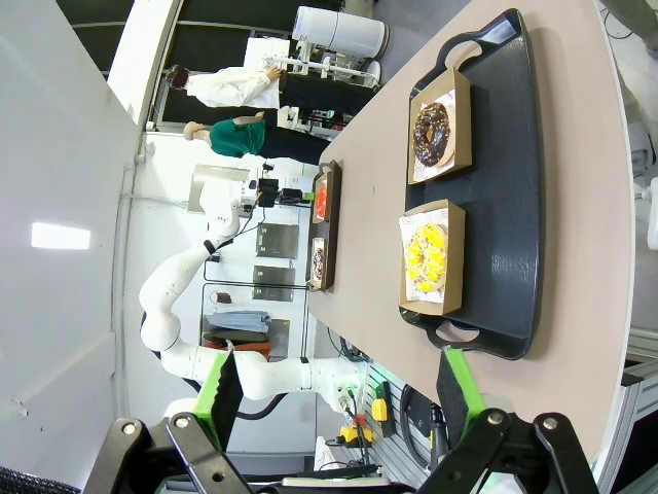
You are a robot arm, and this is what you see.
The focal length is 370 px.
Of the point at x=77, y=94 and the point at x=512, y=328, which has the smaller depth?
The point at x=512, y=328
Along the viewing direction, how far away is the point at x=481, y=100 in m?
0.427 m
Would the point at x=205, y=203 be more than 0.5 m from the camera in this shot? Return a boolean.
True
